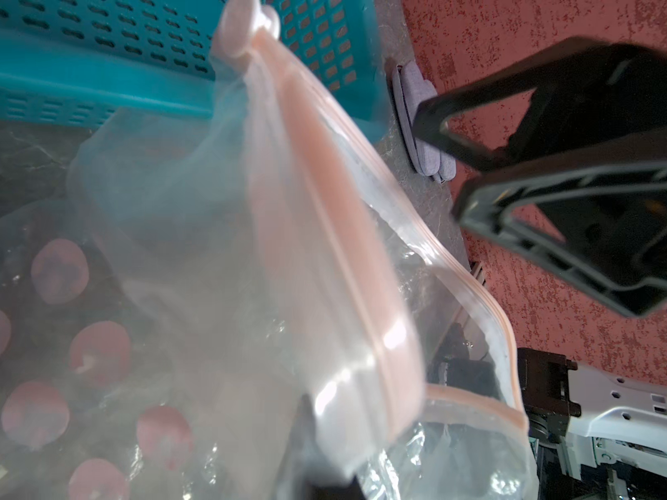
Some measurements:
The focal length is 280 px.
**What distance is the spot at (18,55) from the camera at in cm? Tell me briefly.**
It's 6.6 cm away.

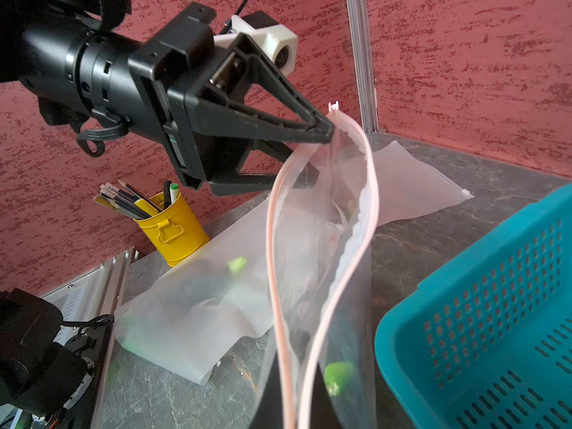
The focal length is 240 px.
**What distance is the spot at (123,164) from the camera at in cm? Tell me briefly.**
It's 53.3 cm away.

